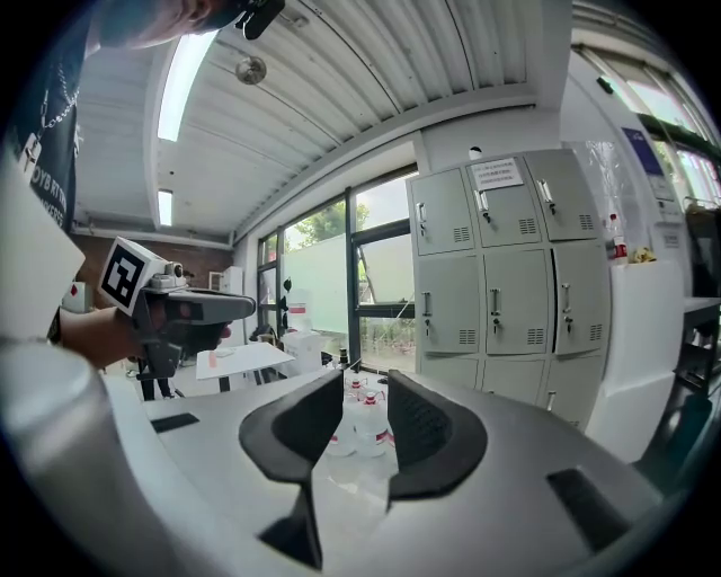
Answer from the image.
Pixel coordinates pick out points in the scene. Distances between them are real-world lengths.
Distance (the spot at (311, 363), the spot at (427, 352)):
1.38 metres.
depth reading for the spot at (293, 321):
1.72 metres.
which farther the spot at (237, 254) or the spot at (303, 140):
The spot at (237, 254).
